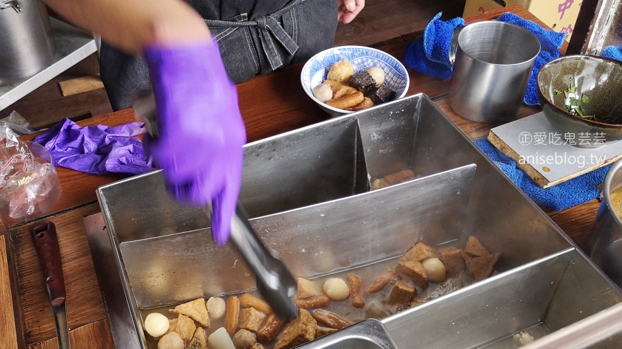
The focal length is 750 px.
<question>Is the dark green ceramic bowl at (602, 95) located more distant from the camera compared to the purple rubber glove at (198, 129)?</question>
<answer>Yep</answer>
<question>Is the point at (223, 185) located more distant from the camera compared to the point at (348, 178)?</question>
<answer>Nope</answer>
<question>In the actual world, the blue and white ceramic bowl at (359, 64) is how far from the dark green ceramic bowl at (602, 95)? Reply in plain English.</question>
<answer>Straight line: 0.337 metres.</answer>
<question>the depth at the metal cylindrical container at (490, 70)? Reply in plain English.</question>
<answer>I'd estimate 0.960 metres.</answer>
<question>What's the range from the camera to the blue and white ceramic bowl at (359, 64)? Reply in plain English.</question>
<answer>The depth is 1.081 metres.</answer>
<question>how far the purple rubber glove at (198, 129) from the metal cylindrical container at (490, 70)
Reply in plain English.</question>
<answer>About 0.435 metres apart.</answer>
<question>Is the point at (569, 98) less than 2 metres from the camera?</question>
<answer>Yep</answer>
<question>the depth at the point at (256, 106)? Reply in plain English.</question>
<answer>It's roughly 1.036 metres from the lens.</answer>
